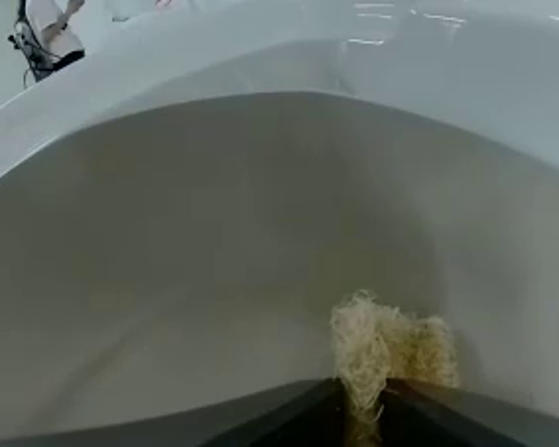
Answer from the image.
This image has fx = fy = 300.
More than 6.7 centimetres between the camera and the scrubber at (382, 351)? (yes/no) yes
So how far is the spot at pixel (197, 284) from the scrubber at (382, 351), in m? ~0.088 metres
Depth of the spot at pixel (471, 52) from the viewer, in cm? ~9.7 centimetres
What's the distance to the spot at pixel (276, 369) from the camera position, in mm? ~120 millimetres
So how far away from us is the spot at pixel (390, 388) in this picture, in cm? ~8.9 centimetres
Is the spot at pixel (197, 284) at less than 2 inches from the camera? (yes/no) no
